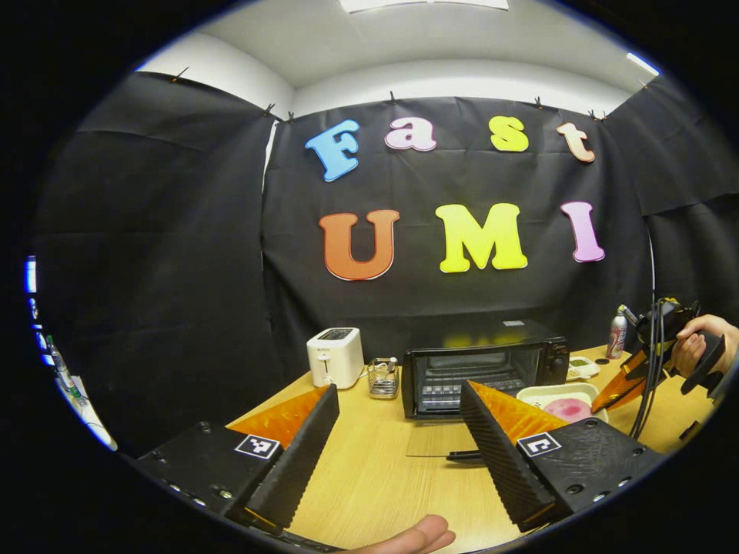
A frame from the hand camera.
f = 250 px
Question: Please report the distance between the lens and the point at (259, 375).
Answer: 77.7 cm or so.

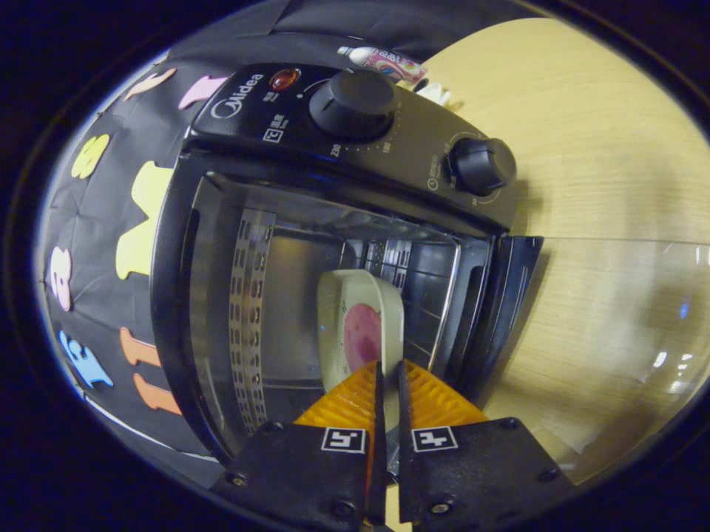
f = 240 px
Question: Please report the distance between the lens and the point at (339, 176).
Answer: 8.8 cm or so.

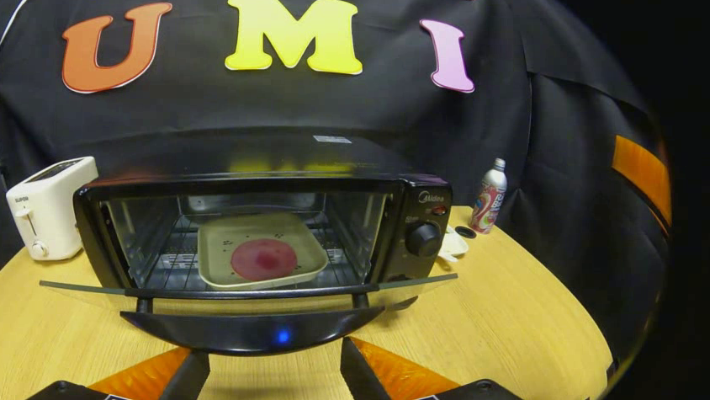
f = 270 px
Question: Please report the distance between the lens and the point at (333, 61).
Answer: 56.7 cm or so.

